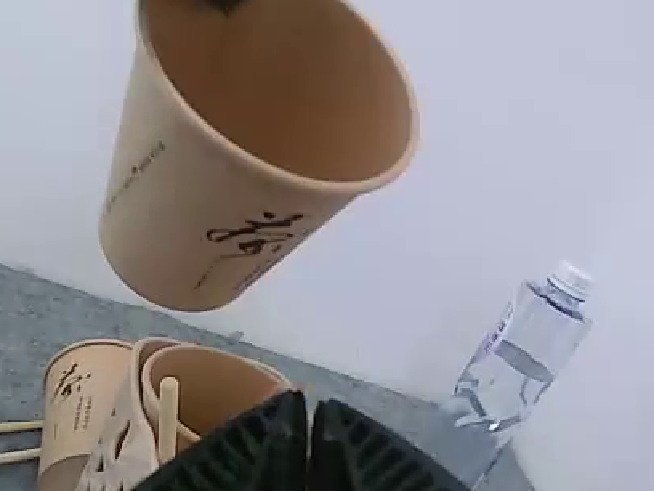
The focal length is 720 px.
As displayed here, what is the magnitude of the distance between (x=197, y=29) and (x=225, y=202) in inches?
2.36

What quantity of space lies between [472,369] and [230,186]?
1.478ft

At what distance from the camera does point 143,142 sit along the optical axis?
0.574ft

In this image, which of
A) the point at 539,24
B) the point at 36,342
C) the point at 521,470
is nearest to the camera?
the point at 36,342

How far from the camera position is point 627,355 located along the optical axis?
0.68 metres

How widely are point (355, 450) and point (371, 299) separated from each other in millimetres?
601

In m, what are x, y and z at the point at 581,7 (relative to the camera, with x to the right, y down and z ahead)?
(0.223, -0.209, 0.634)

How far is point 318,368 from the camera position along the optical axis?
0.72 metres

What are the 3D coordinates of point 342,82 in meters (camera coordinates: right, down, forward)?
(0.005, -0.049, 0.219)

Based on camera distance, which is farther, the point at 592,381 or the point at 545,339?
the point at 592,381

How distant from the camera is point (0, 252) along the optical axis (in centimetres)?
61.1

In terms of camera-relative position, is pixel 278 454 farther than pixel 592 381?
No

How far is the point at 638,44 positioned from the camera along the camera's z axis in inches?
26.04

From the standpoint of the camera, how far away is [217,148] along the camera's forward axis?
0.513 feet

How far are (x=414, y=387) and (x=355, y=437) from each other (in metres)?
0.67

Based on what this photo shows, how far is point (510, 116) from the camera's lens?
2.172 feet

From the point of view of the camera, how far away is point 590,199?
724 mm

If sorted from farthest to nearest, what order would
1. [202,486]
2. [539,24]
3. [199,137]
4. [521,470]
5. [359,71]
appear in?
[521,470]
[539,24]
[359,71]
[199,137]
[202,486]

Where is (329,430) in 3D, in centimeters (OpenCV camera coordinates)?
(0.0, 3.0, 11.8)

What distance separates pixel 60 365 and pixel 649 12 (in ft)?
1.88

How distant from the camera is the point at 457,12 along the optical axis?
0.61m

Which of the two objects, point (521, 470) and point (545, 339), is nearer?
point (545, 339)

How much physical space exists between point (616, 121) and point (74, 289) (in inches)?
20.59
